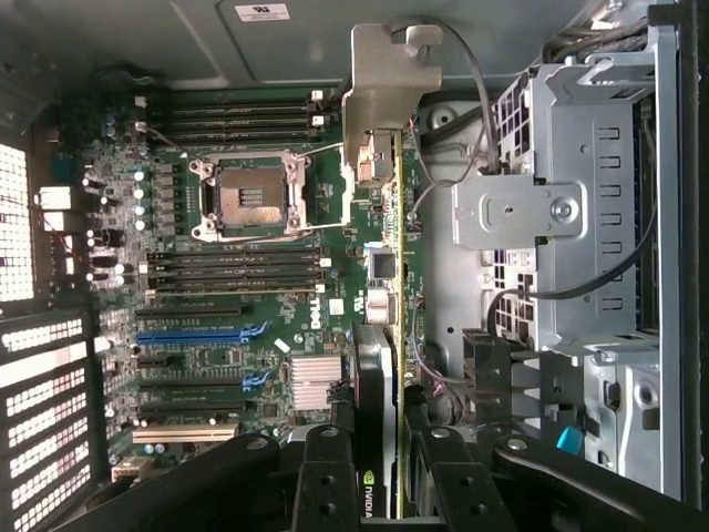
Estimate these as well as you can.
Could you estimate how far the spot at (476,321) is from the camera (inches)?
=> Roughly 15.2 inches.
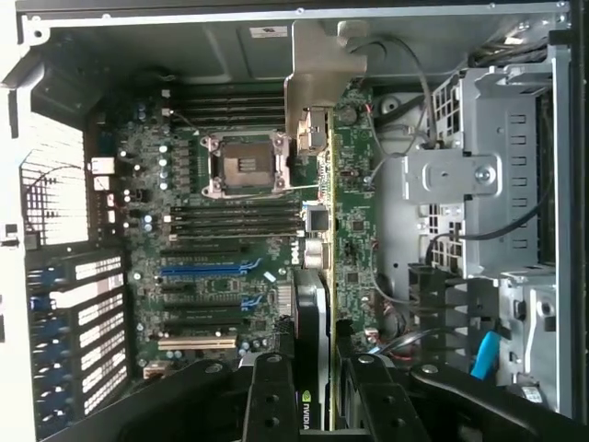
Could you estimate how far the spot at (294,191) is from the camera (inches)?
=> Roughly 16.1 inches.
